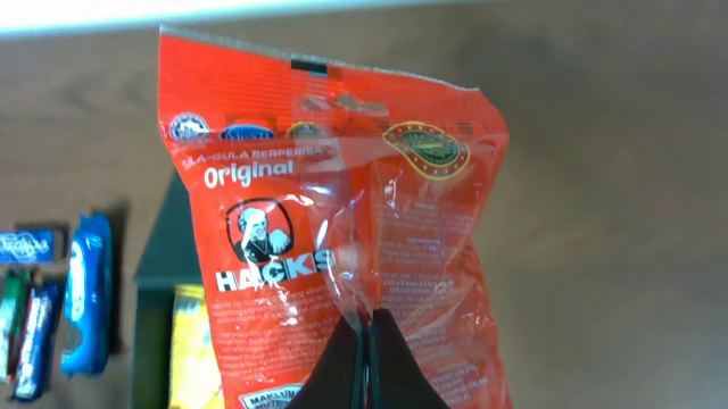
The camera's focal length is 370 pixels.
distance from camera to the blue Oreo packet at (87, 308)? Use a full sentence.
The depth of the blue Oreo packet at (87, 308) is 41.2 centimetres.
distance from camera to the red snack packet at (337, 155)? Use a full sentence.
The depth of the red snack packet at (337, 155) is 11.4 centimetres.
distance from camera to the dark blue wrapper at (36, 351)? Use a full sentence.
The depth of the dark blue wrapper at (36, 351) is 43.2 centimetres.
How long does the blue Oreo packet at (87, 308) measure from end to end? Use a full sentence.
The estimate for the length of the blue Oreo packet at (87, 308) is 17.7 centimetres.
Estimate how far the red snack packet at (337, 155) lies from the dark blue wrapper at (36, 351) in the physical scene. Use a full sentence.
The distance separating the dark blue wrapper at (36, 351) and the red snack packet at (337, 155) is roughly 52.8 centimetres.
